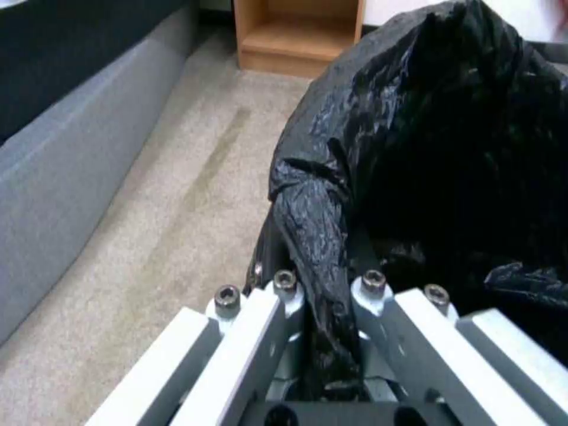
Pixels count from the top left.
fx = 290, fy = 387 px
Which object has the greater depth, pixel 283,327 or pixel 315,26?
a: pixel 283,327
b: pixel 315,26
b
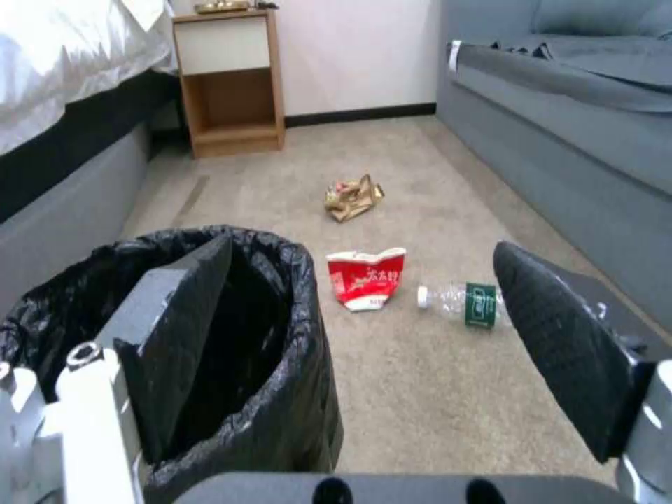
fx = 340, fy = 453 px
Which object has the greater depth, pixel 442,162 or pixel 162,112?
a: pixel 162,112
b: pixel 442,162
a
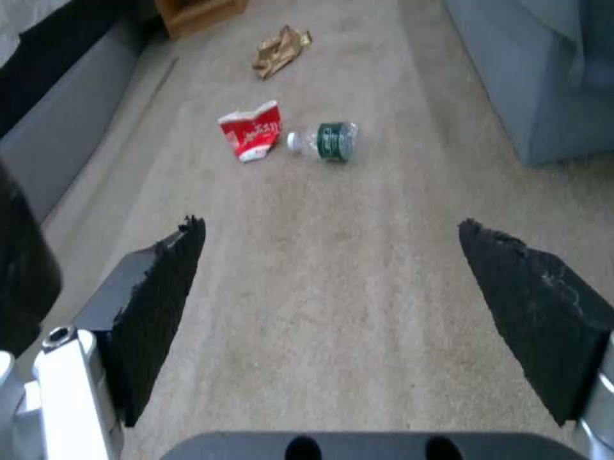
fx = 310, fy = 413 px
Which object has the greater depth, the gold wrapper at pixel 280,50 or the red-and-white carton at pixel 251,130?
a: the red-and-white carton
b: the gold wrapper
b
